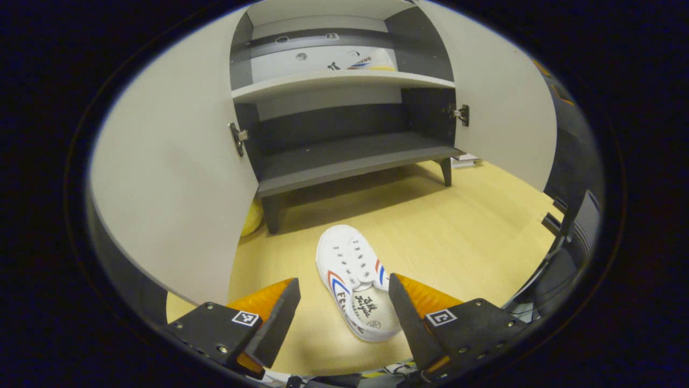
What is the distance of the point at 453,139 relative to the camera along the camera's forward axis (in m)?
0.36

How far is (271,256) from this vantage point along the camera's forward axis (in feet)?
0.92

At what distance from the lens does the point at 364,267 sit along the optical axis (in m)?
0.22

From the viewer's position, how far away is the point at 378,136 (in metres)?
0.49

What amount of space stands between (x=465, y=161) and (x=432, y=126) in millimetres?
204

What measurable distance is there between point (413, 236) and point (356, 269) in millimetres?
135

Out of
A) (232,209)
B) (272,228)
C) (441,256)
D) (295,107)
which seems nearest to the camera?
(232,209)

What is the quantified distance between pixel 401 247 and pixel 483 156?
0.963 ft

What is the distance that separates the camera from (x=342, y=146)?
0.42 metres

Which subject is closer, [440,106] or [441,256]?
[441,256]

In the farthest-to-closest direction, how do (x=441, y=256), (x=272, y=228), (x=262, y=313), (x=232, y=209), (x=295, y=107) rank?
(x=295, y=107) → (x=272, y=228) → (x=441, y=256) → (x=232, y=209) → (x=262, y=313)

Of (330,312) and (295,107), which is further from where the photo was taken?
(295,107)

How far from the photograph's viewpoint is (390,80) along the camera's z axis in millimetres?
300

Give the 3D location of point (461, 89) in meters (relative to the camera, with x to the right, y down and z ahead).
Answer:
(0.288, -0.295, 0.267)

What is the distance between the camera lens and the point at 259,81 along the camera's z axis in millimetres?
384

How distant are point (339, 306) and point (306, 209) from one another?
26.9 cm

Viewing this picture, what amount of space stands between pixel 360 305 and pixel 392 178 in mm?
393

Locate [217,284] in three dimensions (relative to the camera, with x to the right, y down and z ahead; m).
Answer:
(-0.111, 0.089, 0.099)

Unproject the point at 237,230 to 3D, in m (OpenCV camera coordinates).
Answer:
(-0.128, 0.048, 0.174)

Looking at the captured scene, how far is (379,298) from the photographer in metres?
0.19

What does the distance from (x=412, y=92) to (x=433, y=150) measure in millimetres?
297

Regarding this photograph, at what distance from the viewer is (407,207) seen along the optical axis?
1.196ft

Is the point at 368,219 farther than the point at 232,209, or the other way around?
the point at 368,219
